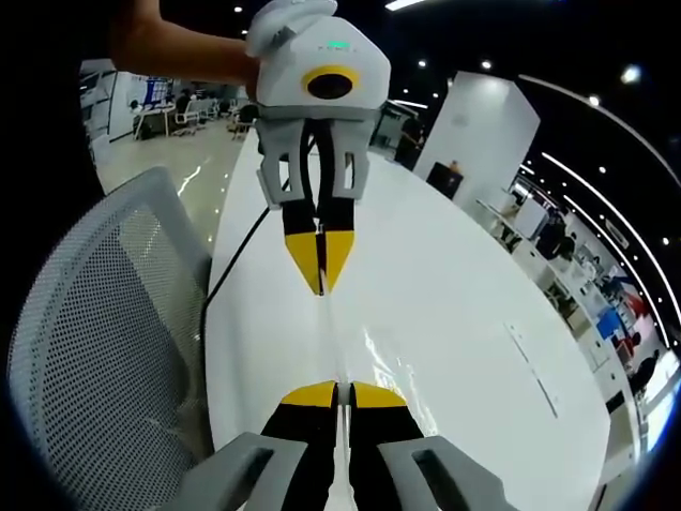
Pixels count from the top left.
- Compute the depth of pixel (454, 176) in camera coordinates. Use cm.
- 229.2 centimeters
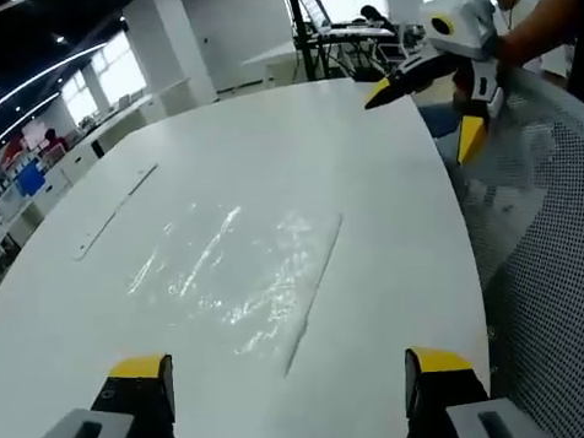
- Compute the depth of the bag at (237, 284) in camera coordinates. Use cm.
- 24.6 centimeters
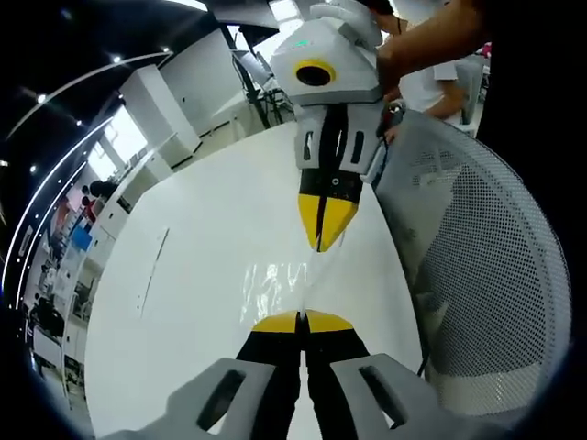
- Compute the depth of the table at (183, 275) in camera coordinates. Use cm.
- 37.0 centimeters
